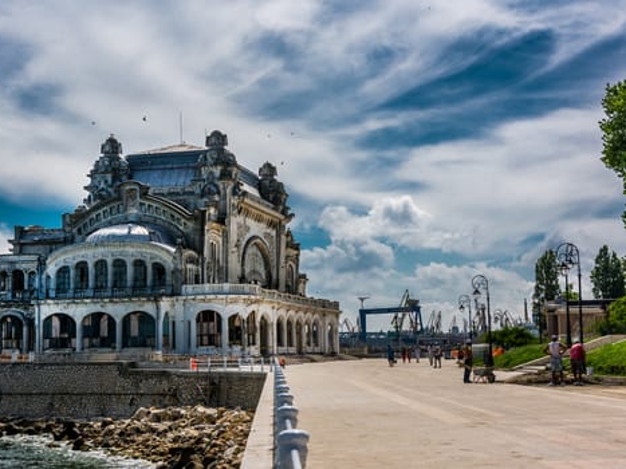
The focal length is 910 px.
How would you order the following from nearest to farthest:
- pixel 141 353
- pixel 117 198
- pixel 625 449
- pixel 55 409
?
pixel 625 449 → pixel 55 409 → pixel 141 353 → pixel 117 198

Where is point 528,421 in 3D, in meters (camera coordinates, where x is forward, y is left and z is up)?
(17.30, -4.07, -3.53)

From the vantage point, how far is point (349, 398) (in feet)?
85.8

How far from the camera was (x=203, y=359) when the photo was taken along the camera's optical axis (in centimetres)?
5660

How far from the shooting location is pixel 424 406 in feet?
72.7

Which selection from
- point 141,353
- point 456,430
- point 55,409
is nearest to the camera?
point 456,430

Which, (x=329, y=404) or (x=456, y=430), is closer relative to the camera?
(x=456, y=430)

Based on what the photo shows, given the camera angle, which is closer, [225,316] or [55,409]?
[55,409]

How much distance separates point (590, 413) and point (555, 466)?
7888 mm

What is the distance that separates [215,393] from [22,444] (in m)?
9.60

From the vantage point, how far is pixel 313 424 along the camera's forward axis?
724 inches

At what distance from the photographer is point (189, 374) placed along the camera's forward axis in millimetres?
47735

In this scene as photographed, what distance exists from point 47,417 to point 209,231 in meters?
26.1

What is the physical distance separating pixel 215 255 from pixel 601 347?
40.4 metres

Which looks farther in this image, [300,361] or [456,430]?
[300,361]

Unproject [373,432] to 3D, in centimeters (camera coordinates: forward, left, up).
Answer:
(1637, -108, -355)

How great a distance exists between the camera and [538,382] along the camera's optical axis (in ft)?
108

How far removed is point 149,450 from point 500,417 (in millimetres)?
20510

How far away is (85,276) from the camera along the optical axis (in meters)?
73.7

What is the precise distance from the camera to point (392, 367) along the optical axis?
59.5 metres

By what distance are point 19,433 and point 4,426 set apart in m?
1.34

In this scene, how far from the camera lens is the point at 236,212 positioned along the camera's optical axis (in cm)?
7911

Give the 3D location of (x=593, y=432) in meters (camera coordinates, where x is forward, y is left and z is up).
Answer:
(15.13, -4.62, -3.26)
